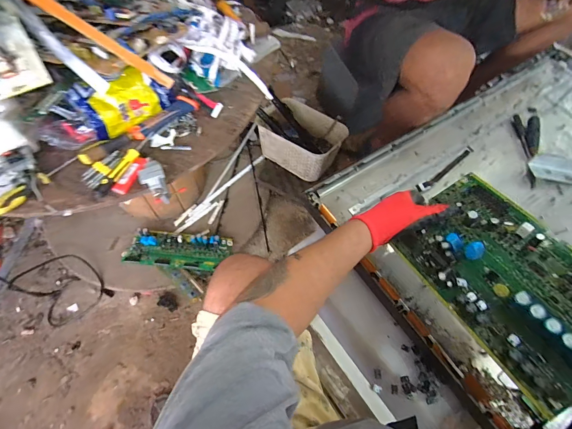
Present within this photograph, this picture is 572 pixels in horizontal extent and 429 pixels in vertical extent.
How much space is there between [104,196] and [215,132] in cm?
21.1

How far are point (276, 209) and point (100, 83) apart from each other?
0.655 meters

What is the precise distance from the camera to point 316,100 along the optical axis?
129.4 cm

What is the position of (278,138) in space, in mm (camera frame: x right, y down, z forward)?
(-24, -252, 992)

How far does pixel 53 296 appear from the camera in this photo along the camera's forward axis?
2.803 ft

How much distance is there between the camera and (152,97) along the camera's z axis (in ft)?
1.720

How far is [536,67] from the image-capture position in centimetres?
83.2

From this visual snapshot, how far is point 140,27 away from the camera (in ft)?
1.597

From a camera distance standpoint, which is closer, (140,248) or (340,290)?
(340,290)

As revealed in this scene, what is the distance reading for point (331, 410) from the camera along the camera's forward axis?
1.587ft

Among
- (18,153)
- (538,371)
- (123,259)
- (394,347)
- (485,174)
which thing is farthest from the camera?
(123,259)

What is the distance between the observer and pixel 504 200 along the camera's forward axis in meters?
0.463

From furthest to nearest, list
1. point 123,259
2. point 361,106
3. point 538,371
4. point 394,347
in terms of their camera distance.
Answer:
1. point 361,106
2. point 123,259
3. point 394,347
4. point 538,371

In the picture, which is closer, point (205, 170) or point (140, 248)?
point (140, 248)

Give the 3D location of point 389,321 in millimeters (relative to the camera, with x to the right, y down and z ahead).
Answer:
(198, 204, 574)

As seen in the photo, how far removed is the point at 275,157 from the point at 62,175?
656 millimetres

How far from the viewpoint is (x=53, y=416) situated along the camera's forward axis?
0.745 meters

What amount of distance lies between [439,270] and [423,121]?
16.63 inches

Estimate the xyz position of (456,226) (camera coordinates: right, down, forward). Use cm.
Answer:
(26.7, 1.8, 46.9)

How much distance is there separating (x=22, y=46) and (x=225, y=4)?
47.4 cm

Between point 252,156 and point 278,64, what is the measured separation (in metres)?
0.517

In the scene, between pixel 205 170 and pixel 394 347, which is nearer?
pixel 394 347

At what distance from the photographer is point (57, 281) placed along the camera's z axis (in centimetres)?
89.0
